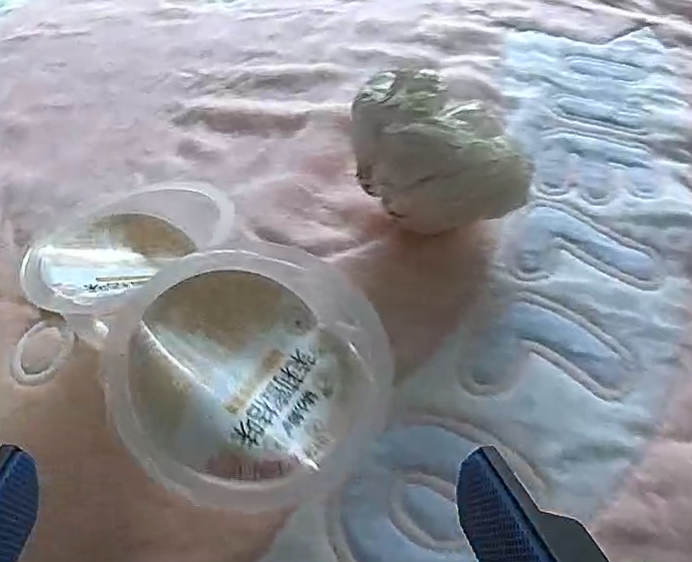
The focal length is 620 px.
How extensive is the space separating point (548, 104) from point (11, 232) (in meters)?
0.245

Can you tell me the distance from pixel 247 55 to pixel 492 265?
0.603ft

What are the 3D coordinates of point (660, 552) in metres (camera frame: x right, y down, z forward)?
(0.086, 0.070, 0.136)

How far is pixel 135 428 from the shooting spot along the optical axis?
13.1 cm

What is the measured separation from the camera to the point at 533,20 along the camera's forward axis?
1.023 feet

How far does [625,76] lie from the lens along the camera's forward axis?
0.273 metres

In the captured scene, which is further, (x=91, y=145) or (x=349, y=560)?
(x=91, y=145)

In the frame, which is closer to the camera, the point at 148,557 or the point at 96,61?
the point at 148,557

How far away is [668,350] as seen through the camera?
17.5 cm

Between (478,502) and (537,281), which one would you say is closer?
(478,502)

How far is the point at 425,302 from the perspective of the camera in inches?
7.76

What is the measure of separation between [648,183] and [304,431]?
6.77 inches

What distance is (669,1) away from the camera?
321 mm

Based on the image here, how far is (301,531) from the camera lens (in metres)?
0.152

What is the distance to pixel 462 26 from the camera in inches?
12.17

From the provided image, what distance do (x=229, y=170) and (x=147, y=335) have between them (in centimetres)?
12.2

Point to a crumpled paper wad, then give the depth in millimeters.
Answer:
(436, 159), 177 millimeters

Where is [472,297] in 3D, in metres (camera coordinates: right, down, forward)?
(0.041, 0.005, 0.197)

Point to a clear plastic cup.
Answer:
(248, 389)

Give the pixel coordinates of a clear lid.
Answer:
[123,243]
